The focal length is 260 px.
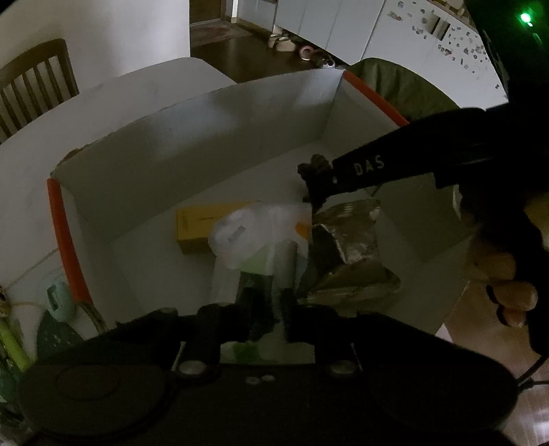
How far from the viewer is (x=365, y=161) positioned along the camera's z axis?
11.1 cm

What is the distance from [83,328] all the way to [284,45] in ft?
7.749

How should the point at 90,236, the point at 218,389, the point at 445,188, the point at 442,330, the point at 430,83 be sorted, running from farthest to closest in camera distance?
the point at 430,83
the point at 442,330
the point at 445,188
the point at 90,236
the point at 218,389

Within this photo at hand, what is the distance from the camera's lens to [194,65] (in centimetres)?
35.9

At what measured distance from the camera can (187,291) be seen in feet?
0.671

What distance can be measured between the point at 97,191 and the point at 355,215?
8.35 inches

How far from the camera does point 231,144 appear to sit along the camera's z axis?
221 millimetres

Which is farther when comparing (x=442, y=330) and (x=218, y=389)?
(x=442, y=330)

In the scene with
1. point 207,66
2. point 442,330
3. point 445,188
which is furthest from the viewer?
point 207,66

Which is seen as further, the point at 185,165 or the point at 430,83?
the point at 430,83

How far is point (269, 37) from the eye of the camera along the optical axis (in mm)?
1779

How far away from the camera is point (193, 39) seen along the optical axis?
5.836 ft

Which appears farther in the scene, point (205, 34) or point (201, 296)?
point (205, 34)

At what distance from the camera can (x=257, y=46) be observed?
183.9cm

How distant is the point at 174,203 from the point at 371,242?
0.602ft

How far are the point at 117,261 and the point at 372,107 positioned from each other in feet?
0.918

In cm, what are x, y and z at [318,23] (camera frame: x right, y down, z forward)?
(37.7, -163.9, 146.6)

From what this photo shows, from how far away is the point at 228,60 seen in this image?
166.8cm

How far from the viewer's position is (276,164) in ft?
0.900

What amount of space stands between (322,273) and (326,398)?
0.515 ft

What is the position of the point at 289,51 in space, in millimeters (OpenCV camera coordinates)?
(174, -1602, 1827)

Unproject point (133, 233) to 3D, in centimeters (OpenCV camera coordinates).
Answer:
(-12.8, -0.1, 21.7)

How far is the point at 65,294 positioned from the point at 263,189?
221 mm
